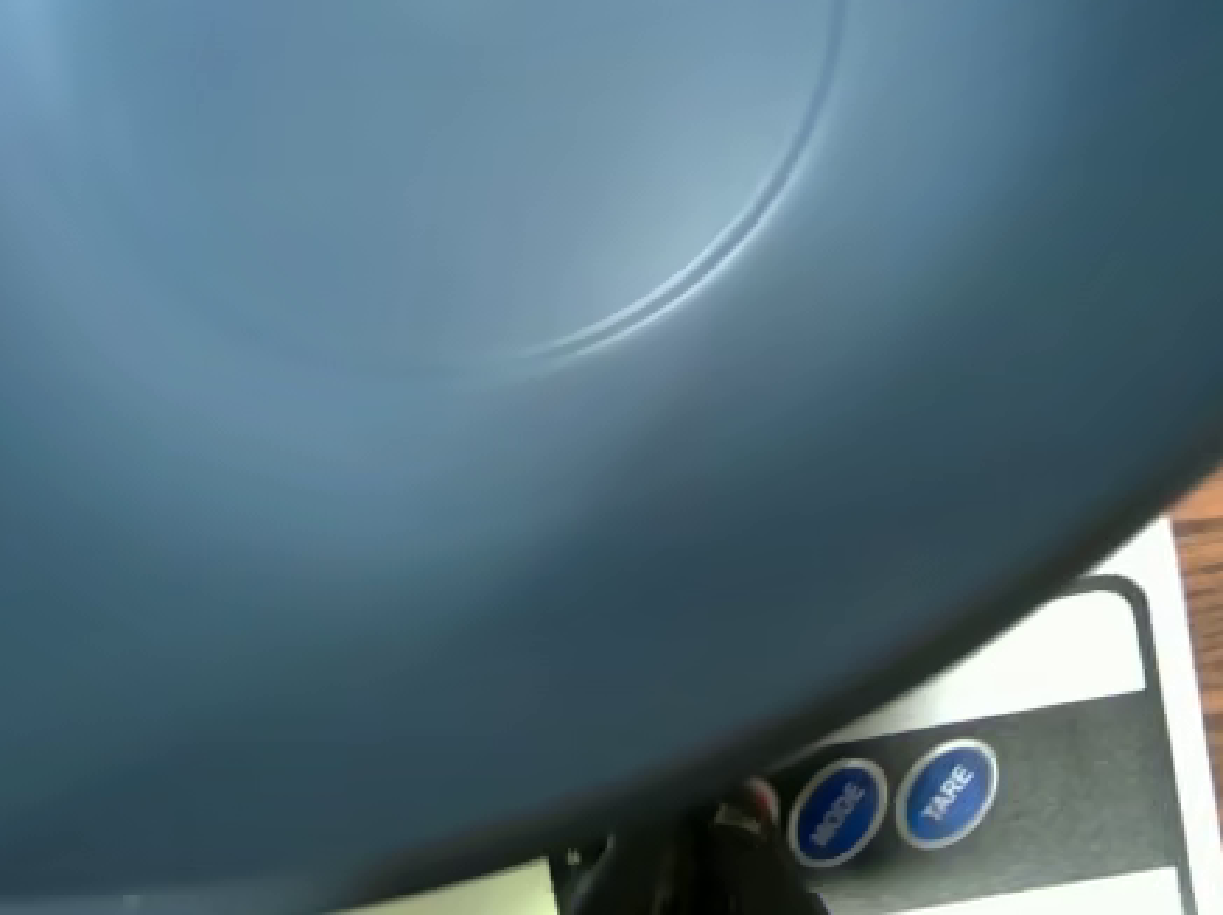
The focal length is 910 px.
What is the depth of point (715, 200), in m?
0.116
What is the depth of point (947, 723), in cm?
11.7
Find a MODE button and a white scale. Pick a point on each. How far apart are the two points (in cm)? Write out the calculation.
MODE button: at (838, 812), depth ≈ 11.8 cm
White scale: at (1132, 894), depth ≈ 11.7 cm
Gap in the image plane ≈ 3.9 cm
Depth gap = 11.8 - 11.7 = 0.1 cm
Straight-line distance = √(gap in the image plane² + depth gap²) = √(3.9² + 0.1²) = 3.9 cm
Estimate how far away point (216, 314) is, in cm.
11.3
